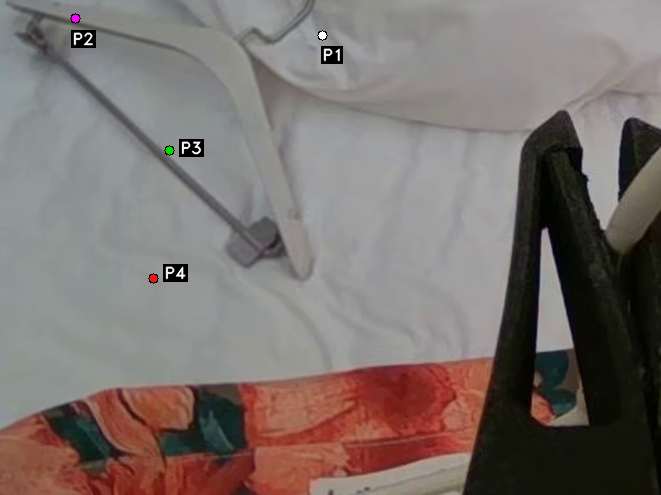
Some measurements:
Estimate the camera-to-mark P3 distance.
Maybe 96.8 cm.
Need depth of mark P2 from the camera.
I'd estimate 102.3 cm.
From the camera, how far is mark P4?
89.9 cm.
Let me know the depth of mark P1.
Depth: 94.9 cm.
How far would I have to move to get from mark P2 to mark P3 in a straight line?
My estimate is 18.6 cm.
